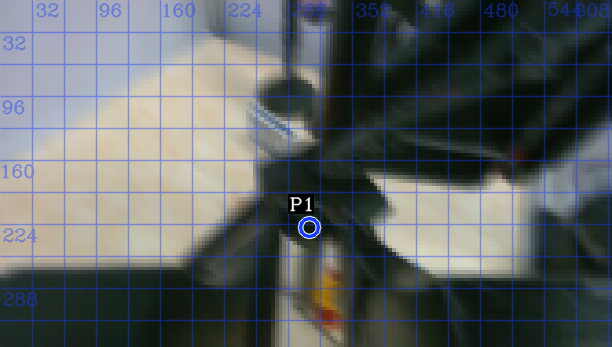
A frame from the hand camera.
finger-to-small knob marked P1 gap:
12 millimetres.
